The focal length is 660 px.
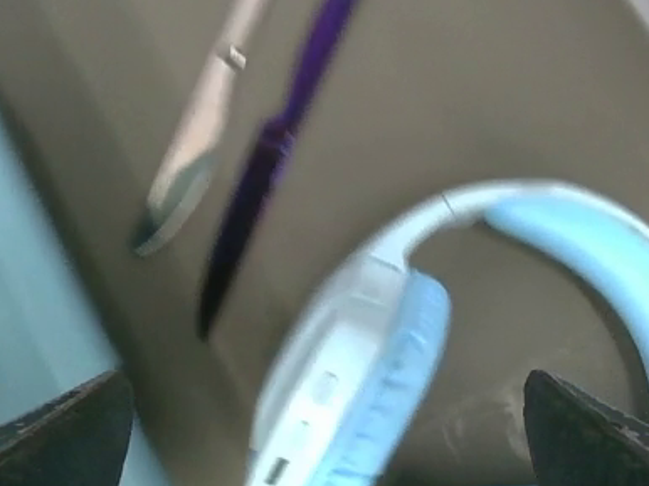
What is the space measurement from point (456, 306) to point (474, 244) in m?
0.033

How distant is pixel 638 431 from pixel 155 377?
10.80 inches

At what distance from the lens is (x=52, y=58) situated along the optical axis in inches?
14.41

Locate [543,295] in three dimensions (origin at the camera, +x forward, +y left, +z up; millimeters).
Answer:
(322, -109, -26)

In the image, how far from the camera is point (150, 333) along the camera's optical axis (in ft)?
1.116

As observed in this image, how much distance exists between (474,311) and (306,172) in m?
0.111

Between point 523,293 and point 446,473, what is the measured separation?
0.318ft

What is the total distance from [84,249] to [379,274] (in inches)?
6.76

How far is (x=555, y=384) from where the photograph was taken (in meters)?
0.129

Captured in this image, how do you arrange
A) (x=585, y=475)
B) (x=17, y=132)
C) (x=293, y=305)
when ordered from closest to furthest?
1. (x=585, y=475)
2. (x=293, y=305)
3. (x=17, y=132)

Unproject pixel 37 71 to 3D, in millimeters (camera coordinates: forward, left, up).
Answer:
(366, 154, 92)

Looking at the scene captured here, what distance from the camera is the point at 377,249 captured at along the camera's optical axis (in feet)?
0.899

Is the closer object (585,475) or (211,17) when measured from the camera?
(585,475)

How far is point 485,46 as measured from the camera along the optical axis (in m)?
0.342

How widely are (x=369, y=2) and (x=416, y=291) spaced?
17.1 cm

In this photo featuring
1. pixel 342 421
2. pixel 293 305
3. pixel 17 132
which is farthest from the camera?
pixel 17 132

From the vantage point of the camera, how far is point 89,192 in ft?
1.160

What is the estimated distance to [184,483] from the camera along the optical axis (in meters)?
0.328

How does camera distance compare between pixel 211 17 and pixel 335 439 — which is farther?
pixel 211 17

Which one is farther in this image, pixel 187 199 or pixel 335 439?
pixel 187 199

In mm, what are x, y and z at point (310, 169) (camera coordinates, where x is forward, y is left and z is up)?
(343, 7, 37)

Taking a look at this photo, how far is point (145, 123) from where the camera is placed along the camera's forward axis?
355 mm

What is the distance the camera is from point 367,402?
237mm
